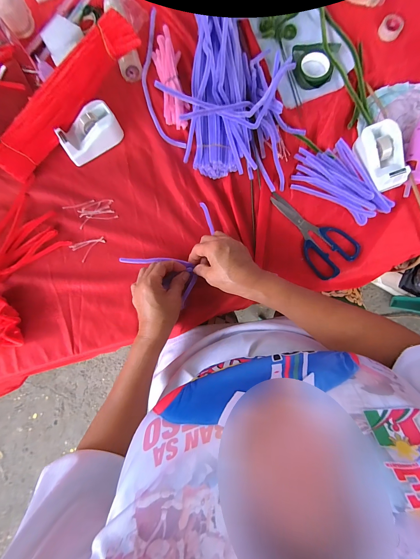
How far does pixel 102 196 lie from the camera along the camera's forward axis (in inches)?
16.84

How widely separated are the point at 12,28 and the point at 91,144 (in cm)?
27.9

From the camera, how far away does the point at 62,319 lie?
409 mm

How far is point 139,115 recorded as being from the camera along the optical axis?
426mm

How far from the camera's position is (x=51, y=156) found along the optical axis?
0.41m

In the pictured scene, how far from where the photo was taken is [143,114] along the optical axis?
42.6 centimetres

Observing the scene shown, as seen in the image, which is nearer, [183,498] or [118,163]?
[183,498]

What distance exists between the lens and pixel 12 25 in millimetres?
431

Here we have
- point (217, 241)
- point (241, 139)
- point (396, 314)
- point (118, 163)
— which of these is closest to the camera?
point (217, 241)

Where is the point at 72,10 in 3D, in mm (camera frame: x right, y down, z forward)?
(-255, -499, 444)

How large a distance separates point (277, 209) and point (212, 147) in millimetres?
151

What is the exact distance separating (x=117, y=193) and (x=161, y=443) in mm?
391

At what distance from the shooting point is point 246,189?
1.387 ft

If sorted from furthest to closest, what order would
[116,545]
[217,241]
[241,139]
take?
[241,139]
[217,241]
[116,545]

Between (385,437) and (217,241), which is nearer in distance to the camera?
(385,437)

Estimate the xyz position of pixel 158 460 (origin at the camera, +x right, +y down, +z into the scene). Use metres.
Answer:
(-0.038, 0.134, 0.177)

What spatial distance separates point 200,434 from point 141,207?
0.37m

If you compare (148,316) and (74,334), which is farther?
(74,334)

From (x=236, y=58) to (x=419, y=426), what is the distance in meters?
0.52

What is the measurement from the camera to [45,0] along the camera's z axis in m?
0.47

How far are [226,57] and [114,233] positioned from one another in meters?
0.34

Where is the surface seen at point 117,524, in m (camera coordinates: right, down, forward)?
(-0.058, 0.155, 0.151)

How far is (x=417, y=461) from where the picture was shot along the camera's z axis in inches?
5.18
